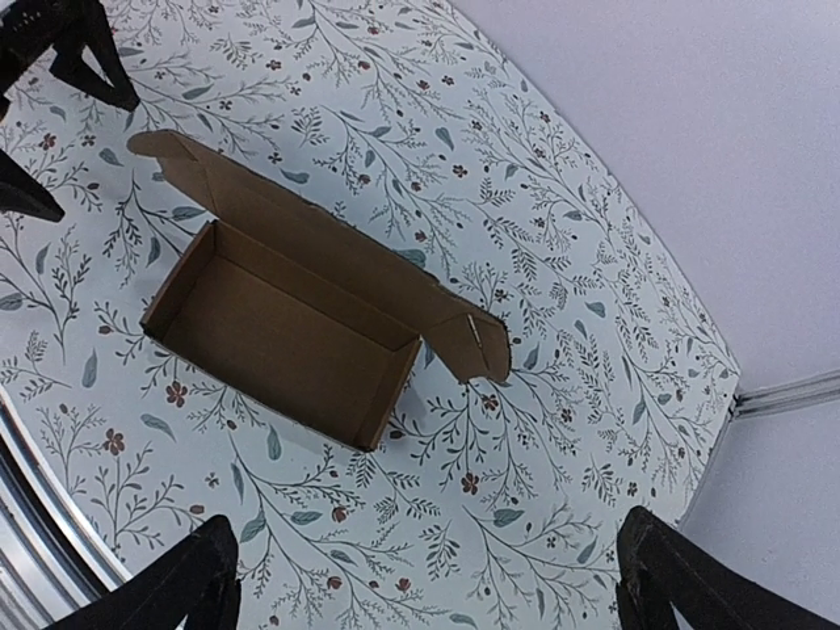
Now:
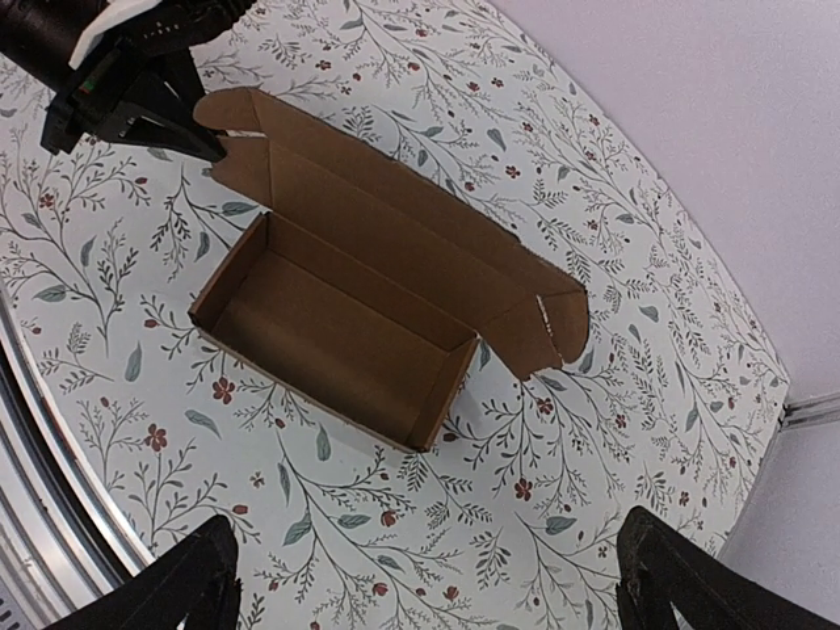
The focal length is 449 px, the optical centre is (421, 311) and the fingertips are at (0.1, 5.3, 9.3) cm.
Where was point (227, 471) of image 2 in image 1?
[183, 473]
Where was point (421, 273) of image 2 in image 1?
[362, 280]
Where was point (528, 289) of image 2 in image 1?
[459, 309]
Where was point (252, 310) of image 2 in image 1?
[202, 316]
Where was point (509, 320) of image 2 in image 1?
[447, 330]
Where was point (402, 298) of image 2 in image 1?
[345, 302]
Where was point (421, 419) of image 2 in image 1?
[368, 419]
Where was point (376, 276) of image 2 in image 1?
[319, 281]
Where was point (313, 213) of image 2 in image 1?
[256, 222]
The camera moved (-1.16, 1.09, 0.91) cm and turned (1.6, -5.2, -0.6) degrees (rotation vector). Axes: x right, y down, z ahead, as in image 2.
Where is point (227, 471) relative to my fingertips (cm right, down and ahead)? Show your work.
In image 1: (183, 473)
Lens distortion: too large to triangulate
Depth ~ 28.5 cm
Right of the camera ~ -13.8 cm
Down from the camera ~ 11.4 cm
Offset = (right, down, depth) - fingertips = (-13.8, 11.4, 28.5) - (0.1, 5.3, 9.3) = (-13.9, 6.1, 19.2) cm
If I closed now, would that point be between the fingertips? no
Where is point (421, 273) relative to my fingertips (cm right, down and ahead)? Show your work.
In image 1: (362, 280)
Lens distortion: small
With the camera's turn undone = (362, 280) rotated by (-1.6, 5.2, 0.6) degrees = (403, 292)
Disparity in y = 292 - 273 = 19 px
Pixels from centre = 292 - 311 = -19 px
Depth = (focal length * move down - pixels from centre * move ahead) / disparity = (449 * 1.09 - (-19) * 0.91) / 19 = (489.41 - (-17.29)) / 19 = 506.7 / 19 = 26.7 cm
Right of the camera = (x - centre x) * depth / focal length = (421 - 421) * 26.7 / 449 = 0.0 cm
Down from the camera = (y - centre y) * depth / focal length = (273 - 311) * 26.7 / 449 = -2.3 cm
Offset = (right, down, depth) - fingertips = (0.0, -2.3, 26.7) - (0.1, 5.3, 9.3) = (-0.1, -7.6, 17.4) cm
If I closed now, would that point be between the fingertips? no
